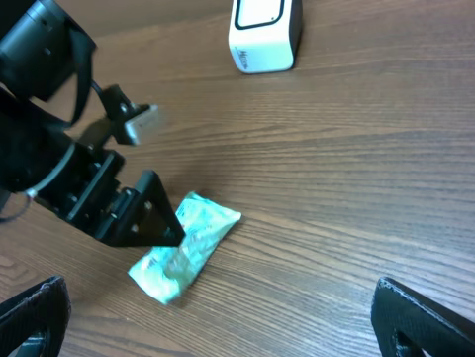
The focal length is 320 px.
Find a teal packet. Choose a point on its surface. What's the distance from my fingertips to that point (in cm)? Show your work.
Where the fingertips would meet: at (218, 295), depth ≈ 9.5 cm
Teal packet: at (165, 271), depth ≈ 34.2 cm
Ahead = object depth - fingertip depth = 34.2 - 9.5 = 24.7 cm
Right of the fingertips ≈ -5.6 cm
Down from the fingertips ≈ 6.5 cm
Straight-line distance = sqrt(ahead^2 + right^2 + down^2) = sqrt(24.7^2 + (-5.6)^2 + 6.5^2) = 26.1 cm
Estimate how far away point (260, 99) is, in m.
0.452
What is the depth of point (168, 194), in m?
0.442
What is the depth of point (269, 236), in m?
0.349
